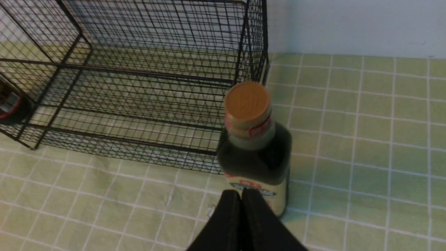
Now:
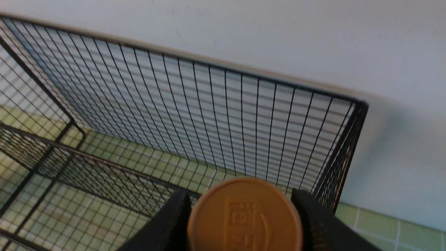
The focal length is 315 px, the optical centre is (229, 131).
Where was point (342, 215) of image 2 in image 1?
[290, 60]
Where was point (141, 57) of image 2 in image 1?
out of view
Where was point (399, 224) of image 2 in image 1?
[332, 56]
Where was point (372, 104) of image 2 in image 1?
out of view
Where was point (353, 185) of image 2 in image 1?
[290, 28]
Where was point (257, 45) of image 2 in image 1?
out of view
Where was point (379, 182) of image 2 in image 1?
[304, 15]
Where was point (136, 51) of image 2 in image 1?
out of view
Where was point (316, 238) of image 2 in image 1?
on the gripper
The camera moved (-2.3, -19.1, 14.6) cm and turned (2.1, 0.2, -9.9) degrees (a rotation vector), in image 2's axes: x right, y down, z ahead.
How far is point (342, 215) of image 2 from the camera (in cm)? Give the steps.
Same point in image 1: (290, 60)
Lens distortion: small
Corrected for the turn = (290, 60) rotated by (-2.1, -0.2, 9.9) degrees = (299, 83)
Shift in y = 83 - 215 = -132 px
Pixels from centre = 83 - 131 = -48 px
Depth = (focal length · move down - pixels from centre · move ahead) / shift = (315 · (-19.1) - (-48) · 14.6) / (-132) = (-6016.5 - (-700.8)) / (-132) = -5315.7 / (-132) = 40.3 cm
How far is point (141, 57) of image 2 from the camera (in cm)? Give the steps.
Same point in image 1: out of view, so can't triangulate
Estimated depth ≈ 29.8 cm
